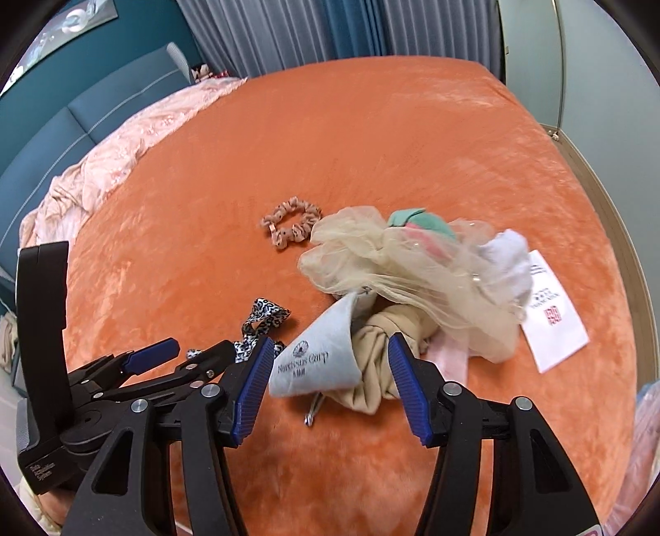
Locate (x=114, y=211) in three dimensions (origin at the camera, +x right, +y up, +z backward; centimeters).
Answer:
(-68.2, 21.0, -57.4)

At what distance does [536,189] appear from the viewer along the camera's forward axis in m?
0.26

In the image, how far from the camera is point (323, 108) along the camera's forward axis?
55.2 centimetres

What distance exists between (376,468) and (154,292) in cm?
35.1

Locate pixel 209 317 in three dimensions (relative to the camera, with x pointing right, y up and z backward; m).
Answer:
(-0.135, -0.044, -0.261)

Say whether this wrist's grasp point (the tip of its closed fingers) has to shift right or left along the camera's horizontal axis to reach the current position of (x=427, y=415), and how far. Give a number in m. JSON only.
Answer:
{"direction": "right", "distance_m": 0.029}

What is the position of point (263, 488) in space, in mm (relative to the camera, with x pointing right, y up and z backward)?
(-55, -171, -151)

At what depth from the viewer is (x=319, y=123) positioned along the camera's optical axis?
49.4 cm

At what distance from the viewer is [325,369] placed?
0.14 m

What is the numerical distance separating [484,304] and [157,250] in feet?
1.52

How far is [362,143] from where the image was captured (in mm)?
398

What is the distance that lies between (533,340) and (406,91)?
2.201 ft

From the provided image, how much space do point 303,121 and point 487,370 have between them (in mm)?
598

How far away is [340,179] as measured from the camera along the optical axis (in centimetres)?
34.8

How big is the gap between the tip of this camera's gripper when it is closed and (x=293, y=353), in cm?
4.4

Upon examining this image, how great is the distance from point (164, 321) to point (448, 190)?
39.9cm

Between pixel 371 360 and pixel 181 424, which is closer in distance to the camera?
pixel 181 424

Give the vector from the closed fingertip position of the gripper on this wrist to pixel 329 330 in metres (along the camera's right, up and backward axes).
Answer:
(-0.002, 0.005, -0.022)

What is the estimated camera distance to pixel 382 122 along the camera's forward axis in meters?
0.44

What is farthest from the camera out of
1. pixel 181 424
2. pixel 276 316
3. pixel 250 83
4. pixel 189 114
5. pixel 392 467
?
pixel 250 83

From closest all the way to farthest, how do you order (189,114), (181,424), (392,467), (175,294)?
(181,424)
(392,467)
(175,294)
(189,114)

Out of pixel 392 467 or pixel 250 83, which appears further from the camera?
pixel 250 83

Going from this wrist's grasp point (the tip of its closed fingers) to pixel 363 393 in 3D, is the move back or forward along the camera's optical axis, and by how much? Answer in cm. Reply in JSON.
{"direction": "forward", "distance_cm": 1.9}

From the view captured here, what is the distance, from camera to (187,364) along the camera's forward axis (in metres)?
0.13

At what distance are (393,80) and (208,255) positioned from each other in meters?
0.77

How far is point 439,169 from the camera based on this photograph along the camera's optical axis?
12.56 inches

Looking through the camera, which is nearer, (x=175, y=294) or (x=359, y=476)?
(x=359, y=476)
